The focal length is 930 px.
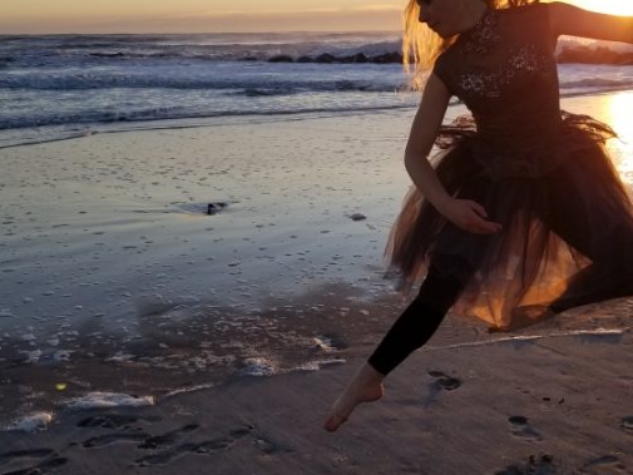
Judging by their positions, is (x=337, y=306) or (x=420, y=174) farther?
(x=337, y=306)

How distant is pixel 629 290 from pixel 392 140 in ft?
30.4

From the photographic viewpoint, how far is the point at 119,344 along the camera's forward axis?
16.9 feet

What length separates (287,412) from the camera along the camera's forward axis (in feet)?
13.7

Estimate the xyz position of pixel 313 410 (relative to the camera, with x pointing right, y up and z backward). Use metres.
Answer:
(-0.01, -0.77, -4.19)

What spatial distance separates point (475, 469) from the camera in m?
3.56

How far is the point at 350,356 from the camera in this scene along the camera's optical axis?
489cm

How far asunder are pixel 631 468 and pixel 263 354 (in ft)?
6.83

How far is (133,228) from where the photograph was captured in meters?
7.75

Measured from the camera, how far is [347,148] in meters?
12.2

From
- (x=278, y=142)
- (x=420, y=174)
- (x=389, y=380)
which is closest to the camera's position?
(x=420, y=174)

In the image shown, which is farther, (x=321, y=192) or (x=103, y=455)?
(x=321, y=192)

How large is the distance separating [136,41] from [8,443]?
2400 inches

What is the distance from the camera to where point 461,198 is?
12.7ft

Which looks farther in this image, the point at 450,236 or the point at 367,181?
the point at 367,181

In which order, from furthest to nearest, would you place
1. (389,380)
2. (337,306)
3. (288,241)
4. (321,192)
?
(321,192), (288,241), (337,306), (389,380)

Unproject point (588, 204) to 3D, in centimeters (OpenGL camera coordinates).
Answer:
(109, 13, -370)

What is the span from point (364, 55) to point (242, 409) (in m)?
36.2

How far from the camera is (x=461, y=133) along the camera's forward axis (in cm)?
403

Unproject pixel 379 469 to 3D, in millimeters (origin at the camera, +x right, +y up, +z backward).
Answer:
(241, -884, -3597)

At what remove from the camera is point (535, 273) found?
3857mm

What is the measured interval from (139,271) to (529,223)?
3441mm

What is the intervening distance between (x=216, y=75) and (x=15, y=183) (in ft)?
62.3
